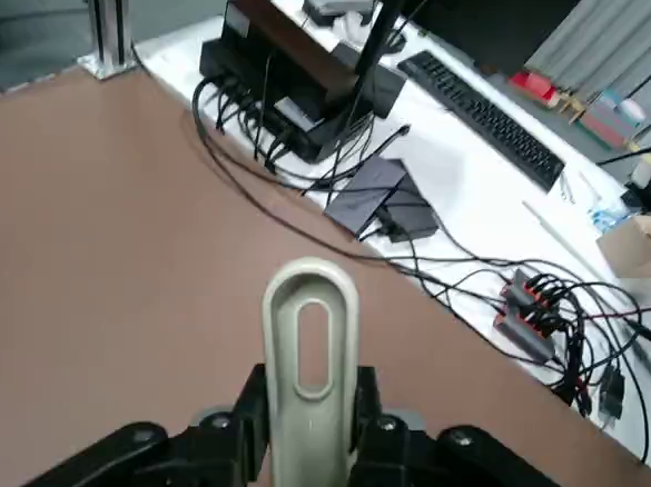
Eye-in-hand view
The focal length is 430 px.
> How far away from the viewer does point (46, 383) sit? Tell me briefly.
From the viewpoint of this photo, point (46, 383) is 0.428 m away.
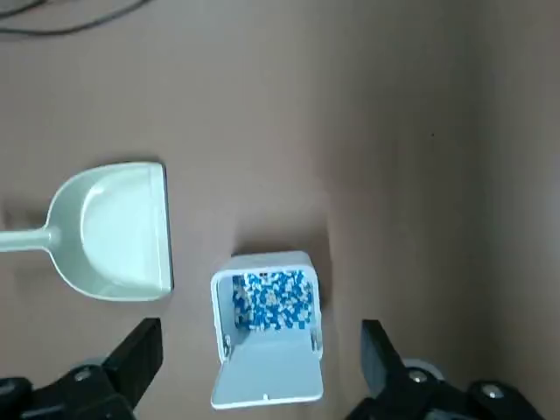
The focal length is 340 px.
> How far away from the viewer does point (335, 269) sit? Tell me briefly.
From the viewpoint of this photo, point (335, 269) is 0.597 m away.
